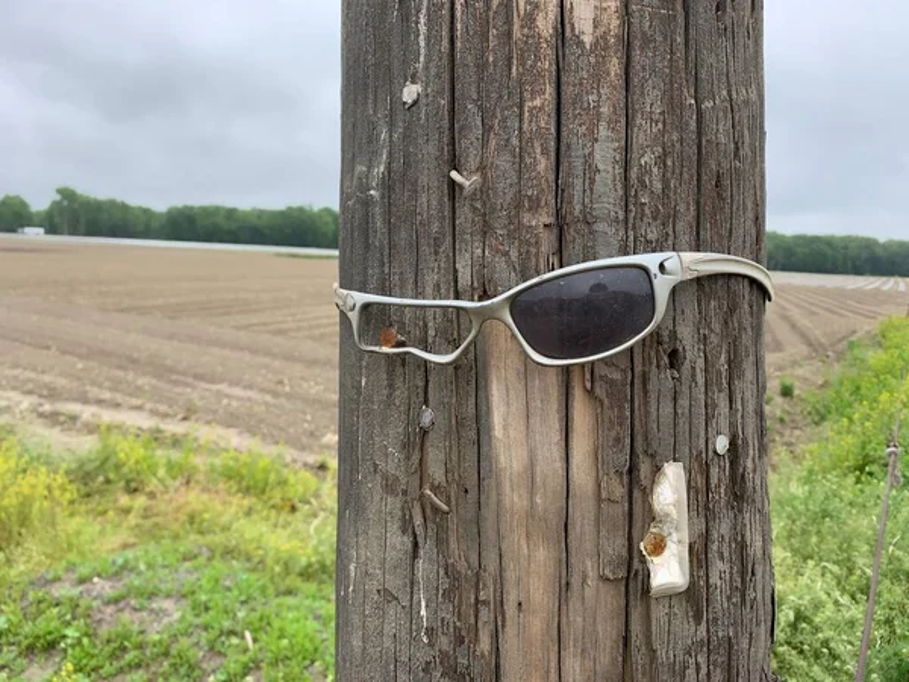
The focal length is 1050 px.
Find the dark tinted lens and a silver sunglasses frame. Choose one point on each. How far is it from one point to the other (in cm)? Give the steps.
Dark tinted lens: pixel (585, 312), depth: about 42.5 cm
Silver sunglasses frame: pixel (502, 303), depth: about 42.5 cm
Gap in the image plane: about 3.4 cm
Depth gap = 42.5 - 42.5 = 0.0 cm
Straight-line distance = sqrt(gap in the image plane^2 + depth gap^2) = sqrt(3.4^2 + 0.0^2) = 3.4 cm
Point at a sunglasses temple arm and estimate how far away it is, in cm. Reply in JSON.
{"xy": [724, 267], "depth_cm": 44.3}
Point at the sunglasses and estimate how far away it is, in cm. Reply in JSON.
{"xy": [547, 309], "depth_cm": 42.5}
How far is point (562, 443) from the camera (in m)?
0.438
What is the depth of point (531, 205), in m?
0.431
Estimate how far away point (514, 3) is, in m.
0.427
